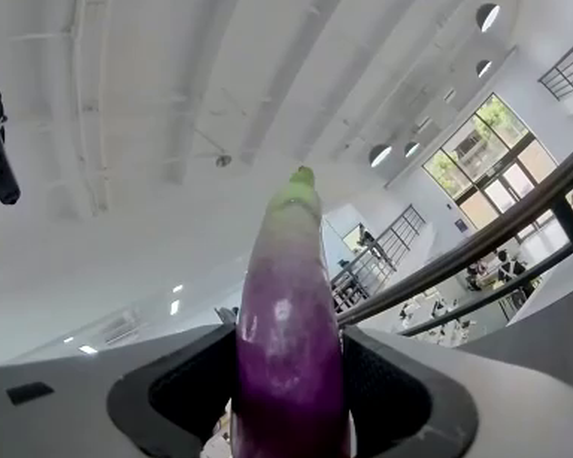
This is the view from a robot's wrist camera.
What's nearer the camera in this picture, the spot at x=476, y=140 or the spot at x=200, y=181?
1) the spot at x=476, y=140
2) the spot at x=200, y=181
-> 2
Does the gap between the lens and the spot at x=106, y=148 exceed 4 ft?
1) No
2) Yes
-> 2
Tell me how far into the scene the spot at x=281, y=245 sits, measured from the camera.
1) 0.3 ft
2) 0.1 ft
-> 1
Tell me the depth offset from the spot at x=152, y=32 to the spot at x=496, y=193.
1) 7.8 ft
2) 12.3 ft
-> 2
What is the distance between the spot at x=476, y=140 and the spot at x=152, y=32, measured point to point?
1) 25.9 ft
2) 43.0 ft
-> 1
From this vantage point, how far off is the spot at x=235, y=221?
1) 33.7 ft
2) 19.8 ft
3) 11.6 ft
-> 3
